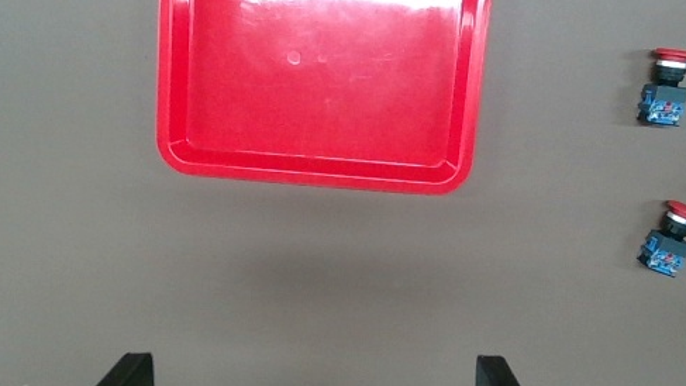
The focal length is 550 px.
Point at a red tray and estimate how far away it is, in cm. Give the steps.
Pixel: (178, 57)
Edge pixels: (160, 41), (482, 67)
Span in pixels = √((482 − 160)² + (67 − 41)²) = 323 px
Real span ≈ 33.0 cm
Depth = focal length × real span ÷ span in pixels = 550 × 33.0 ÷ 323 = 56.2 cm
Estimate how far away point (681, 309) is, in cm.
62.6
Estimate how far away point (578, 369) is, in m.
0.64
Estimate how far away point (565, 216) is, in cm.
60.9
